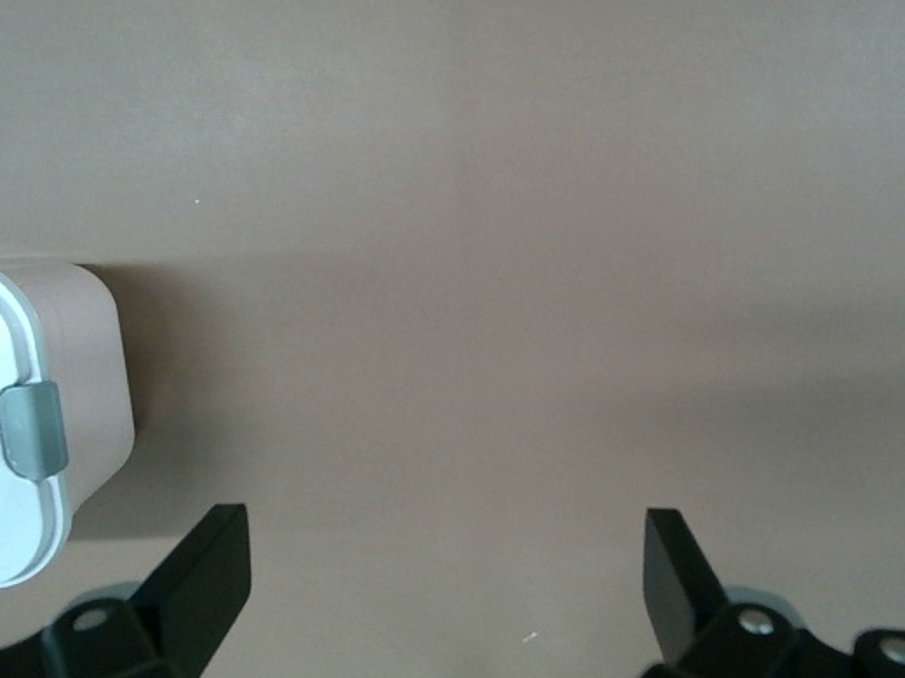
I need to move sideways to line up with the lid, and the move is 31.5cm left.
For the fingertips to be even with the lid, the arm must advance 27.2cm.
